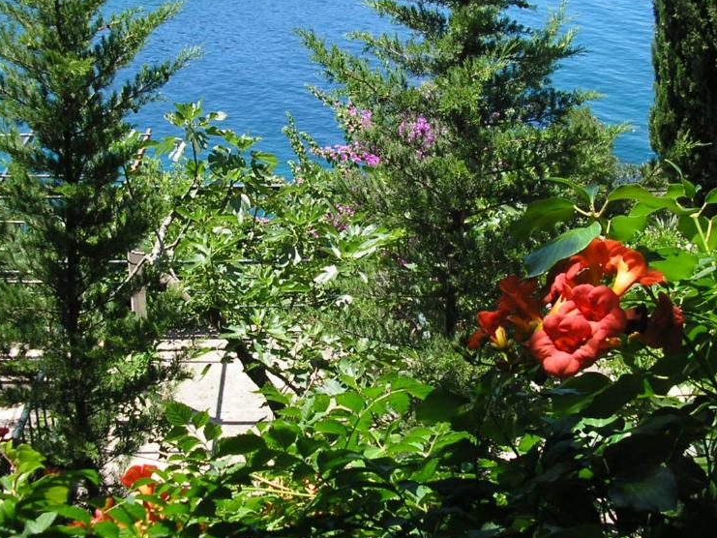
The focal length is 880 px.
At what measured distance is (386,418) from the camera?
240 cm

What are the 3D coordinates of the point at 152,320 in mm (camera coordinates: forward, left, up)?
(2568, 602, -151)

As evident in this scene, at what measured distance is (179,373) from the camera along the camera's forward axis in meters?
2.70

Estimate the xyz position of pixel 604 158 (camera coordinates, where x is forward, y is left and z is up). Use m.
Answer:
(2.62, -0.72, 0.33)

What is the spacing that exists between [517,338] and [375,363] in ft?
5.22

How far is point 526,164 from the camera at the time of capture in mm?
2489

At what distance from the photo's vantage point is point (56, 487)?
2.97 feet

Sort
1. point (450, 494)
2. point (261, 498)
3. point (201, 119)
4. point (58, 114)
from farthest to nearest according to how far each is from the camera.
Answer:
point (201, 119) → point (58, 114) → point (261, 498) → point (450, 494)

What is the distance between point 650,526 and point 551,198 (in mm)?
329

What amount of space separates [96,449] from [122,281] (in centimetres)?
66

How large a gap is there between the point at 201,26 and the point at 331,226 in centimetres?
1512

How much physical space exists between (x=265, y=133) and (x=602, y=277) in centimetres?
1355

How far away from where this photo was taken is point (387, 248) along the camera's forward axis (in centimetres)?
290

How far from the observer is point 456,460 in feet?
3.04

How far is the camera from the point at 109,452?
2.64 meters

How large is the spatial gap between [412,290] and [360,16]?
51.2 feet

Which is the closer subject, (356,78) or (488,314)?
(488,314)

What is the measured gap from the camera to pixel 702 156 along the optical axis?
20.1 ft

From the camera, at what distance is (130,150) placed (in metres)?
2.54

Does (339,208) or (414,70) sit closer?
(414,70)

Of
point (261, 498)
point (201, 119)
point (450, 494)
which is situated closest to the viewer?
point (450, 494)

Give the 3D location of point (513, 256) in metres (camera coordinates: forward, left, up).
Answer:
(2.44, -0.42, 0.03)
